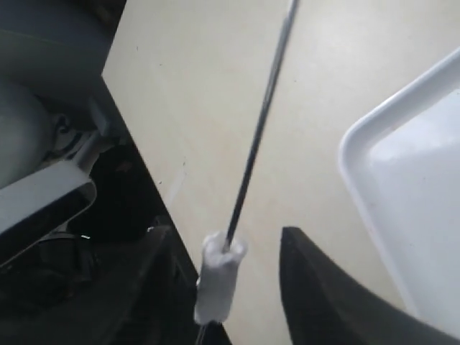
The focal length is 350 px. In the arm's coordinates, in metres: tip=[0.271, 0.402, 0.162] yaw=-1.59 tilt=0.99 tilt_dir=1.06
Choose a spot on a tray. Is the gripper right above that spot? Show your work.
Tray: pixel (399, 152)
Going straight down, the gripper lands at: (445, 220)
Offset right in the picture: about -0.029 m
Offset up in the picture: about 0.044 m
Picture right, in the arm's axes = (cos(yaw), sin(yaw)) = (cos(-1.59), sin(-1.59)) = (-0.019, -1.000)
Picture up, in the arm's axes = (-sin(yaw), cos(yaw)) = (1.000, -0.019)
Move = offset right * picture right + offset up * picture up = -0.029 * (-0.019, -1.000) + 0.044 * (1.000, -0.019) = (0.045, 0.028) m
Goal = tip + move = (0.271, 0.402) + (0.045, 0.028) = (0.316, 0.430) m
Distance to move = sqrt(0.045^2 + 0.028^2) = 0.053 m
Lined up (within 0.02 m)? 0.053 >= 0.02, so no
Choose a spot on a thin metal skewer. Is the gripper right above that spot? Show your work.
Thin metal skewer: pixel (288, 21)
Going straight down, the gripper lands at: (445, 220)
Offset right in the picture: about -0.143 m
Offset up in the picture: about 0.180 m
Picture right, in the arm's axes = (cos(yaw), sin(yaw)) = (cos(-1.59), sin(-1.59)) = (-0.019, -1.000)
Picture up, in the arm's axes = (-sin(yaw), cos(yaw)) = (1.000, -0.019)
Move = offset right * picture right + offset up * picture up = -0.143 * (-0.019, -1.000) + 0.180 * (1.000, -0.019) = (0.183, 0.140) m
Goal = tip + move = (0.271, 0.402) + (0.183, 0.140) = (0.454, 0.542) m
Distance to move = sqrt(0.183^2 + 0.140^2) = 0.230 m
Lined up (within 0.02 m)? 0.230 >= 0.02, so no
